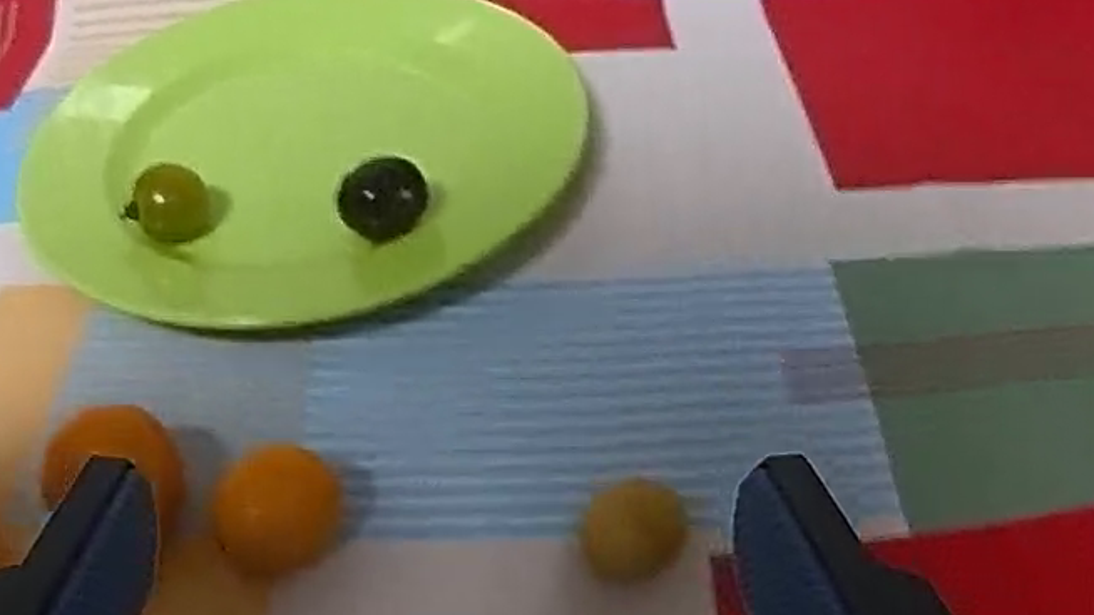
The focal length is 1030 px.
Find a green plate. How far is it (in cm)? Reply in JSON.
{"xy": [276, 92], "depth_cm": 43.0}
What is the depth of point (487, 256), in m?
0.32
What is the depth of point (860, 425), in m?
0.27
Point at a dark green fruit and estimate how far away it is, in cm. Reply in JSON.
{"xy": [378, 198], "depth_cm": 33.4}
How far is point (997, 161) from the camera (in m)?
0.36
